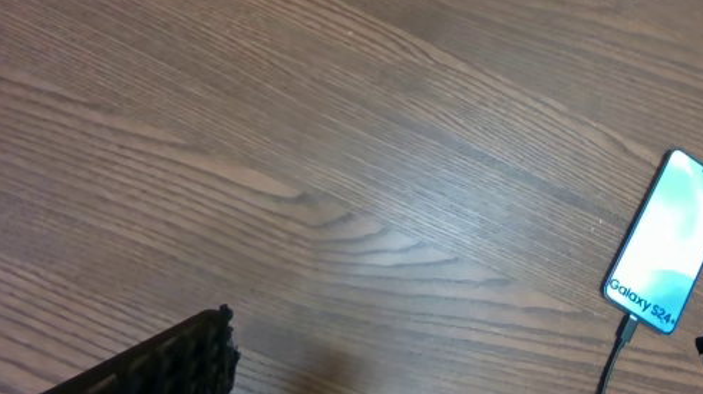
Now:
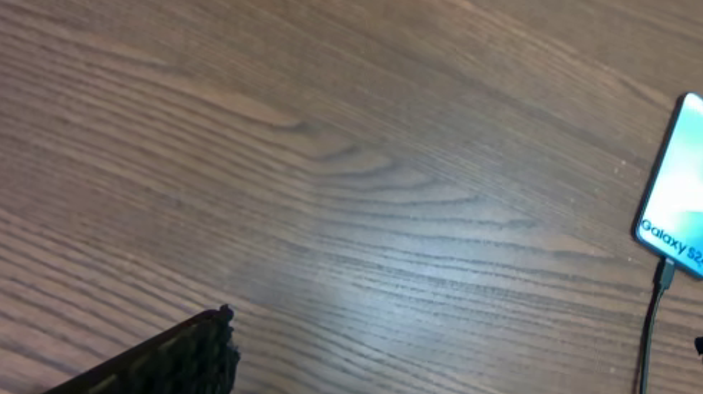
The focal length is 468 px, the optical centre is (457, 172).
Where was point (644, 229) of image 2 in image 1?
[612, 288]
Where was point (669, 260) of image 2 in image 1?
[632, 316]
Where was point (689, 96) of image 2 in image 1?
[675, 153]
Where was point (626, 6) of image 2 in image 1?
[623, 56]
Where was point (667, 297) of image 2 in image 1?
[628, 348]
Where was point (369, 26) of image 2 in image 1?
[365, 94]
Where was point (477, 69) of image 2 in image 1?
[465, 133]
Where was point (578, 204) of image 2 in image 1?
[552, 263]
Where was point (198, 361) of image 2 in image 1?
on the gripper
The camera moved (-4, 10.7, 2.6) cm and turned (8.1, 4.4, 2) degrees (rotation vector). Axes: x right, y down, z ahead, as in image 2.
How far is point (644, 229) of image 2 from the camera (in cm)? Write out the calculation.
Match in image 1: (612, 288)
Lens distortion: small
Without the rotation = (612, 288) rotated by (-8.1, -4.4, -2) degrees = (584, 353)
Parallax in y = 353 − 229 = 124 px
Pixels from centre = 353 − 172 = 181 px
Depth = (focal length × move down − pixels from centre × move ahead) / parallax = (468 × 10.7 − 181 × 2.6) / 124 = (5007.6 − 470.6) / 124 = 4537 / 124 = 36.6 cm
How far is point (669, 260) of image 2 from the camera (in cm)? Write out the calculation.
Match in image 1: (632, 316)
Lens distortion: small
Without the rotation = (632, 316) rotated by (-8.1, -4.4, -2) degrees = (606, 381)
Parallax in y = 381 − 260 = 121 px
Pixels from centre = 381 − 172 = 209 px
Depth = (focal length × move down − pixels from centre × move ahead) / parallax = (468 × 10.7 − 209 × 2.6) / 121 = (5007.6 − 543.4) / 121 = 4464.2 / 121 = 36.9 cm
